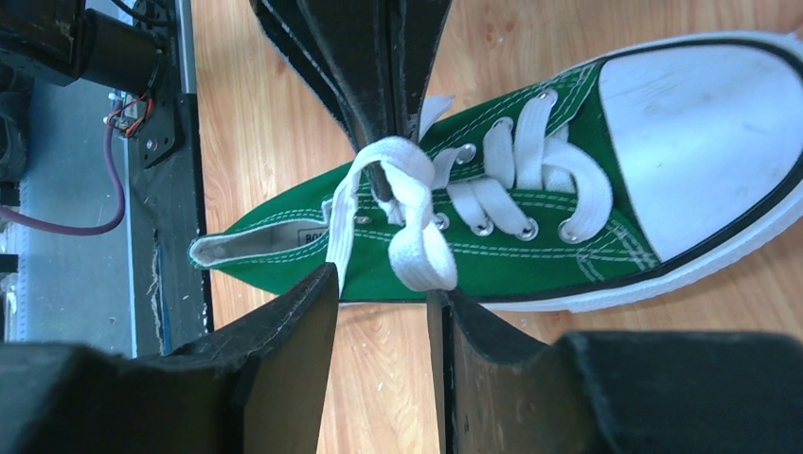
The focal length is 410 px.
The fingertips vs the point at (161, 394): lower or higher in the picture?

higher

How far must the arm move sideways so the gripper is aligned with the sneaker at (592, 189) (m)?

right by 0.069 m

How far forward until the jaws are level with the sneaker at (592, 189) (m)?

around 0.011 m

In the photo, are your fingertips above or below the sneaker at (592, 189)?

below

